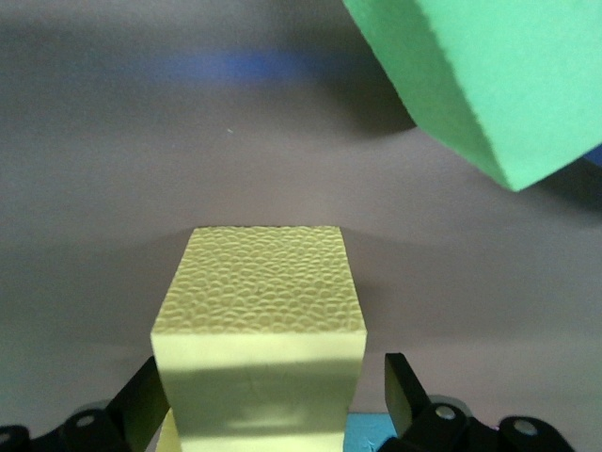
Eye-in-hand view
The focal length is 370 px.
The Euclidean distance from the green block at (489, 75) to the yellow block at (259, 311) measures 7.9 cm.
The Euclidean distance from the spot at (245, 144) to the spot at (82, 437) measures 10.0 cm.
The Euclidean distance from the spot at (283, 277) to the spot at (79, 219) measures 9.0 cm.
The Euclidean distance from the spot at (482, 164) to the spot at (451, 25) measures 3.7 cm.
Compared with the green block at (489, 75), the yellow block at (259, 311) is farther from the lens by 3.7 cm.
Of the spot at (407, 324) and the spot at (82, 437), the more remote from the camera is the spot at (407, 324).
